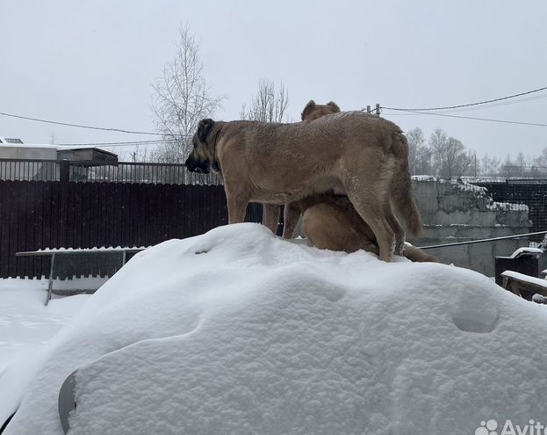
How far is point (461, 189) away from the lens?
13.9m

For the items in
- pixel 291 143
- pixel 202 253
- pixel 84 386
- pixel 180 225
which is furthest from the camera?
pixel 180 225

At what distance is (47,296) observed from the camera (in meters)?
10.3

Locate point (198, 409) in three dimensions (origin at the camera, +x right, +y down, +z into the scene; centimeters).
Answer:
(-25, 64, 168)

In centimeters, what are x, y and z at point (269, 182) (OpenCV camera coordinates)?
(-2, -25, 354)

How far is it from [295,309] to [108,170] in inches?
533

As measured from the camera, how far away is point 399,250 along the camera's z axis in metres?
3.30

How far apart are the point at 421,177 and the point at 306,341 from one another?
12.8 meters

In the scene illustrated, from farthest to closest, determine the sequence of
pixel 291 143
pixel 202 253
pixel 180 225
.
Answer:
pixel 180 225 > pixel 291 143 > pixel 202 253

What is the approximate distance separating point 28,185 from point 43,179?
2.81 meters

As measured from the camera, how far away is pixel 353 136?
3066mm

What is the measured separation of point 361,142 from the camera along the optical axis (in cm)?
303

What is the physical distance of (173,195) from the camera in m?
12.6

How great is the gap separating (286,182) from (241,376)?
188 centimetres

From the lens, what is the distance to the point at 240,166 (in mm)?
3715

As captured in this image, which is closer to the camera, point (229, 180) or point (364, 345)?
point (364, 345)

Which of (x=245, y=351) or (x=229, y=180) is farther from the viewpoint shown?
(x=229, y=180)

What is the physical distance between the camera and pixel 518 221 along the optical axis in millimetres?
14126

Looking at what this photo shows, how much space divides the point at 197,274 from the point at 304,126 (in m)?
1.55

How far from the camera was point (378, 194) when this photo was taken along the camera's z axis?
3.06m

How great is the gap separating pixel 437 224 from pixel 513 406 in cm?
1246

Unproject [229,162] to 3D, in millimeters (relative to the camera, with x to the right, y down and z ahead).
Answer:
(-333, -420, 3793)

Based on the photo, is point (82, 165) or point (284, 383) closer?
point (284, 383)
